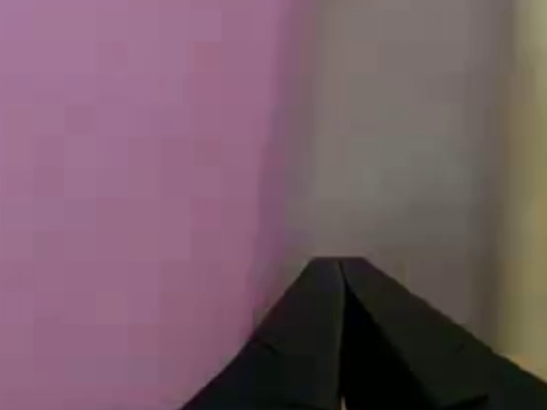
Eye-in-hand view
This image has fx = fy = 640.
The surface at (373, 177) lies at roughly 117mm from the camera.
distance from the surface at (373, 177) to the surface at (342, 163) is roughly 6mm
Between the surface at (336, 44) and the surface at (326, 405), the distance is 78mm.
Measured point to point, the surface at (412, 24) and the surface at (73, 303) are 83mm apart.
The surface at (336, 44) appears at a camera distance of 121mm.
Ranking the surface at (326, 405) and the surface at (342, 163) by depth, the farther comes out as the surface at (342, 163).
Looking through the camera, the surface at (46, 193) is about 125mm away.
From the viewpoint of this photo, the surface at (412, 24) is 119mm away.
